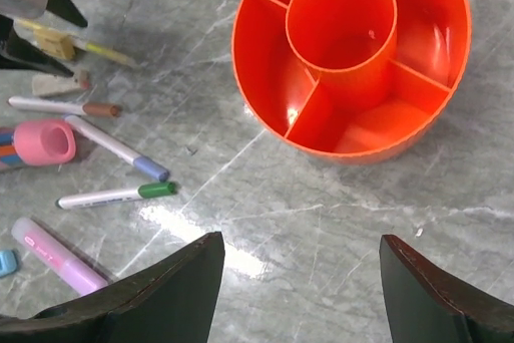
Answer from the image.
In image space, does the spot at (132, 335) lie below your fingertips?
yes
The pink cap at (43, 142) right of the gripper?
no
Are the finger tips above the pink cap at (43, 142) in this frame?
no
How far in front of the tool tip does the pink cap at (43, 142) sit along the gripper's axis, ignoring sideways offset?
approximately 17.5 cm
